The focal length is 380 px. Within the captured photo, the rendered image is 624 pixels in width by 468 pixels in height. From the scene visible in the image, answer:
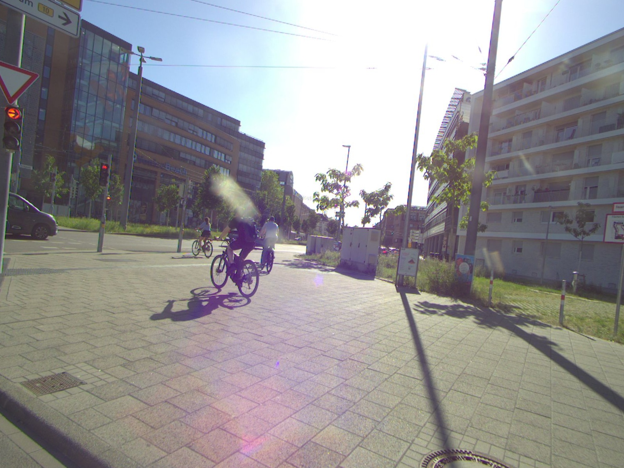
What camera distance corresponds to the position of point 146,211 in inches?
2998

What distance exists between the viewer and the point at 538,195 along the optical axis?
37882 mm

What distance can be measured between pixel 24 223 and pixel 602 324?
19.5m

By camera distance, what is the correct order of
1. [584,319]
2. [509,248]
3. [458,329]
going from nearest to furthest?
[458,329] → [584,319] → [509,248]

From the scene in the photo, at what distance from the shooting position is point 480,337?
6285mm

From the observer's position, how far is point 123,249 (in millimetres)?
17280

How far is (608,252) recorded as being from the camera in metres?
32.0

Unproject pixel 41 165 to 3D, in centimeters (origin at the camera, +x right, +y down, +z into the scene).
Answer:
(-4178, -1023, 6080)

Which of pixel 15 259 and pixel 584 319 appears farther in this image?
pixel 15 259

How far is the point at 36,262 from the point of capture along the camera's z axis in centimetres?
1002

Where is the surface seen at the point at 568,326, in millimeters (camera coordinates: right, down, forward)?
(5586, 1933, 8223)

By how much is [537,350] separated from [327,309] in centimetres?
351

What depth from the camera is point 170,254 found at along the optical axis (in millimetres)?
16990

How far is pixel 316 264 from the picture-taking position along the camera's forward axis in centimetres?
1926

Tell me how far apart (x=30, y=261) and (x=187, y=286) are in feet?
16.4

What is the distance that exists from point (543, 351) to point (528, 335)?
1078 mm

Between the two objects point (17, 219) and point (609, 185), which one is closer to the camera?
point (17, 219)

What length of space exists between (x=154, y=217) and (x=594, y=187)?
234ft

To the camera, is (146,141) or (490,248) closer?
(490,248)

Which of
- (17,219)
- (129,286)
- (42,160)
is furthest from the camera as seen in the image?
(42,160)

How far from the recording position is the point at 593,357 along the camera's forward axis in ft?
18.8

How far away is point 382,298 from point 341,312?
100 inches

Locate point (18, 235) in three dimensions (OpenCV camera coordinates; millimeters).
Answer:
(-11597, 52, 15523)
